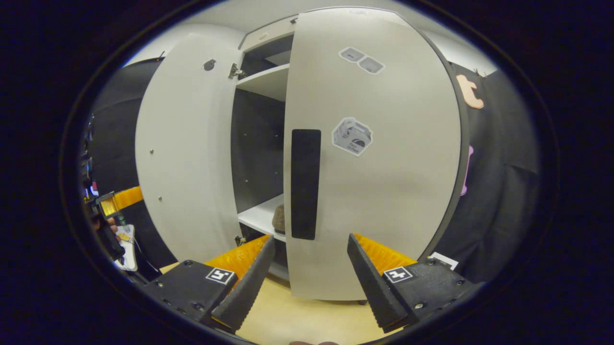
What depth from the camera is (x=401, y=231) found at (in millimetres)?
190

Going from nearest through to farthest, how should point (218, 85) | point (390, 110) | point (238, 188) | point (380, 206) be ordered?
point (390, 110) → point (380, 206) → point (218, 85) → point (238, 188)

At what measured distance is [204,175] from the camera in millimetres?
313

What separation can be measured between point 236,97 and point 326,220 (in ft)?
1.41

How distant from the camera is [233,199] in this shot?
0.40 metres

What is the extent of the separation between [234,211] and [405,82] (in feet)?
1.70

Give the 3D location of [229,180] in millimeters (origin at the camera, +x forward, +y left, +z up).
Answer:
(387, 224, -13)

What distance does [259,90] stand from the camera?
0.40 meters

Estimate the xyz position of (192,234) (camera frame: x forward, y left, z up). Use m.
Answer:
(0.279, 0.300, -0.167)

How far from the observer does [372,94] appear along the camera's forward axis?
15.7cm

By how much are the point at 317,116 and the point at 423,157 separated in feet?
0.50

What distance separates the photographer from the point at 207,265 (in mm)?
66

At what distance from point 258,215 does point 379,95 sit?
44.4cm

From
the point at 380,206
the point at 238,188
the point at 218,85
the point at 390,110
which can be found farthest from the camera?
the point at 238,188

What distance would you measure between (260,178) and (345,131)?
400 millimetres

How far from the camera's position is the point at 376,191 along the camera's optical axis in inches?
7.40

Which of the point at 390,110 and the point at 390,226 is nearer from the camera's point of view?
the point at 390,110

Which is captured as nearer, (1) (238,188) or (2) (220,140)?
(2) (220,140)

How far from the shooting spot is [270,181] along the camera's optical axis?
563 mm

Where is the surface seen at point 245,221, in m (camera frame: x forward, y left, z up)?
(0.398, 0.183, -0.146)

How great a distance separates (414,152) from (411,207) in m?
0.09

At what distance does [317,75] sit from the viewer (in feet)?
0.56
